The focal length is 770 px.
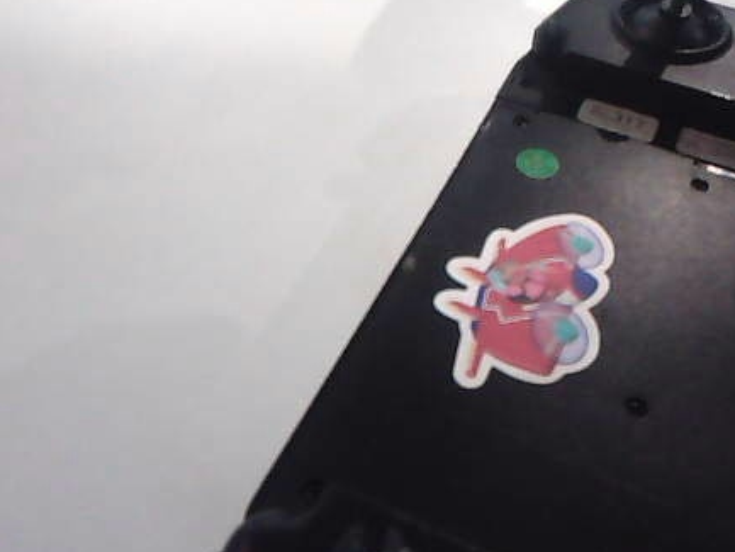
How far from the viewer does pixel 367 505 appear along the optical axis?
5.04 inches

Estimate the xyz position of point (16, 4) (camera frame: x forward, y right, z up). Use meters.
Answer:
(0.226, -0.098, 0.076)

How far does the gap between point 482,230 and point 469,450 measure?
0.051 meters

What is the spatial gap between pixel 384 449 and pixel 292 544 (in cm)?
2.3

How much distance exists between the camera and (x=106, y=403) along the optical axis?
0.163m

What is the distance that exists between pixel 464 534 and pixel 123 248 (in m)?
0.104

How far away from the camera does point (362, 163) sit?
20.8 cm

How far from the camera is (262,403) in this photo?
0.166 metres

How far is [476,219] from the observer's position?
0.547 feet

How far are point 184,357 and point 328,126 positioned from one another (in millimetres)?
78

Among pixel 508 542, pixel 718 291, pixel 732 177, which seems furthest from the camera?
pixel 732 177

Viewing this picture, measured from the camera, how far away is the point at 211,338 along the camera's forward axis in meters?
0.173

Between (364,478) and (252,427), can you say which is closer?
(364,478)

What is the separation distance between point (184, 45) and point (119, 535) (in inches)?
5.39

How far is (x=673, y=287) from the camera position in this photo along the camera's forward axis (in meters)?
0.159

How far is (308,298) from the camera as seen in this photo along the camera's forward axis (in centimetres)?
18.2

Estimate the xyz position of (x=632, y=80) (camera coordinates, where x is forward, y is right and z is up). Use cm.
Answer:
(18.7, 6.6, 4.9)

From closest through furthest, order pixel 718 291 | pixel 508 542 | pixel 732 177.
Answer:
pixel 508 542 → pixel 718 291 → pixel 732 177

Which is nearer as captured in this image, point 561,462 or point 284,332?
point 561,462

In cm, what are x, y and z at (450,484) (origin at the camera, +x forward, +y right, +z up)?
(13.1, 1.4, -3.5)

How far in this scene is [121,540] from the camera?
149 mm

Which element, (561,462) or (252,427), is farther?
(252,427)

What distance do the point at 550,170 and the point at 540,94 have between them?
0.026 metres
